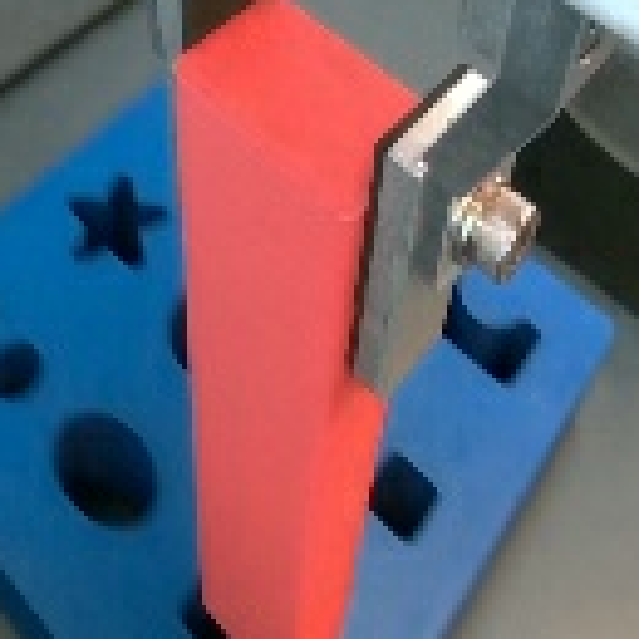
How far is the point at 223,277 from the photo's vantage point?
0.507 ft

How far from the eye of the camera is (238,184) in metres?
0.139

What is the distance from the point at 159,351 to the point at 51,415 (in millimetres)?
46

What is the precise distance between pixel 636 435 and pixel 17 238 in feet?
0.954

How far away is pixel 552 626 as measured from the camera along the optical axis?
0.317m

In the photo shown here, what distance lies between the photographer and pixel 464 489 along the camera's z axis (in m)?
0.287

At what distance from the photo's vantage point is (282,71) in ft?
0.455

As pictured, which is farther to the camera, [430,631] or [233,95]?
[430,631]

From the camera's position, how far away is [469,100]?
12.2cm

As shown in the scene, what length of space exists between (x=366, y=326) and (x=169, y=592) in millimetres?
145

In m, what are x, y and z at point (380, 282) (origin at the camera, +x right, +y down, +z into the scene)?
(0.010, -0.004, 0.130)

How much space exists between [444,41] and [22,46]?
0.266m

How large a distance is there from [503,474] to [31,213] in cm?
21.4

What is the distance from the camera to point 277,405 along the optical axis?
16.1 cm

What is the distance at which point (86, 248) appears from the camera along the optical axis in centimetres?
33.3

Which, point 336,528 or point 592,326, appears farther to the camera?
point 592,326

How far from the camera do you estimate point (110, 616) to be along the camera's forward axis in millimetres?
244

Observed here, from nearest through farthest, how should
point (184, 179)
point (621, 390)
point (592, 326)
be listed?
point (184, 179), point (592, 326), point (621, 390)

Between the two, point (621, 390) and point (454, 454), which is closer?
point (454, 454)

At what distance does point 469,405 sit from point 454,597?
0.064m

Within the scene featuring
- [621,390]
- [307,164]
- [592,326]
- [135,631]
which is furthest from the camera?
[621,390]

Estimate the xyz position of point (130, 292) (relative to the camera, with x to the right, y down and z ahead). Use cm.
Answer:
(-7.9, -0.8, 31.6)

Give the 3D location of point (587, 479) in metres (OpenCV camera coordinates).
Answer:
(0.121, 0.055, 0.357)
